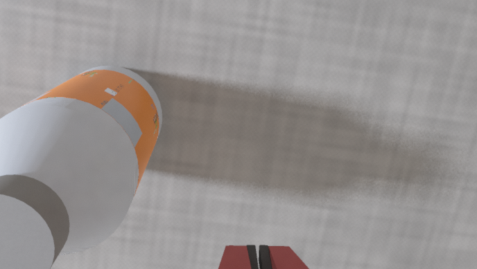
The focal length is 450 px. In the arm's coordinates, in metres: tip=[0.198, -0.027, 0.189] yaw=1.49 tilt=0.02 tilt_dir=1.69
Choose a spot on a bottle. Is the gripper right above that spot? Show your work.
Bottle: at (58, 172)
Going straight down, the gripper lands at: (232, 111)
Error right in the image ≈ -0.058 m
Error up in the image ≈ 0.009 m (measured in the arm's xy plane; from this camera angle, the point appears below the landing spot)
Image right, in the arm's axes = (cos(yaw), sin(yaw)) = (cos(1.49), sin(1.49)) = (0.081, 0.997)
Image up, in the arm's axes = (-sin(yaw), cos(yaw)) = (-0.997, 0.081)
Move = error right × image right + error up × image up = -0.058 × (0.081, 0.997) + 0.009 × (-0.997, 0.081) = (-0.014, -0.057) m
Goal = tip + move = (0.198, -0.027) + (-0.014, -0.057) = (0.184, -0.084) m
Length of the move = √((-0.014)² + (-0.057)²) = 0.059 m
Lined up (within 0.02 m)? 0.059 ≥ 0.02, so no
